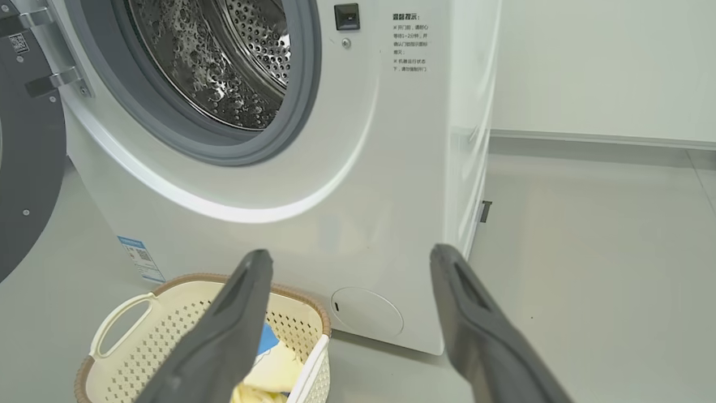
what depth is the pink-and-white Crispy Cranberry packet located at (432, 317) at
not in view
